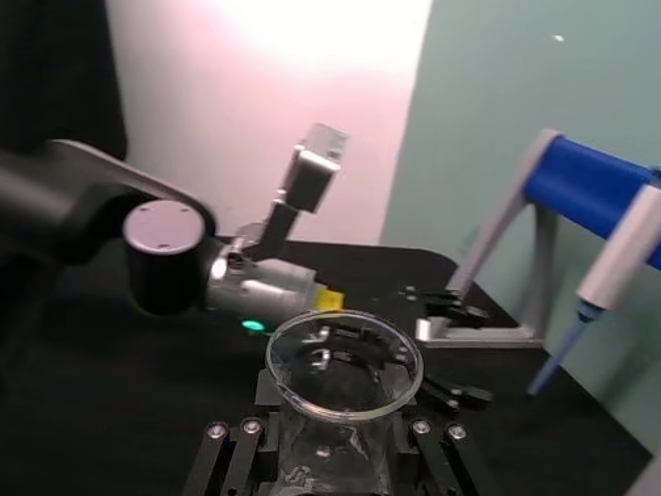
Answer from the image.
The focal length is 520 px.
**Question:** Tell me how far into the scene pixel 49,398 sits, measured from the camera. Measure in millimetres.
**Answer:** 438

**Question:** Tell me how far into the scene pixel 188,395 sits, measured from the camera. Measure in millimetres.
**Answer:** 475

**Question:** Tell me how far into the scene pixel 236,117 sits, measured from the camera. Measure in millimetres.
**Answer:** 1028

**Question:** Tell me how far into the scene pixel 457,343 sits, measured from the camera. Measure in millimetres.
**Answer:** 636

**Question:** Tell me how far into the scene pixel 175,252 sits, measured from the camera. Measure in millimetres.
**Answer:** 368

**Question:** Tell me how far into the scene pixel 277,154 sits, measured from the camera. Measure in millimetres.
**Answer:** 1081

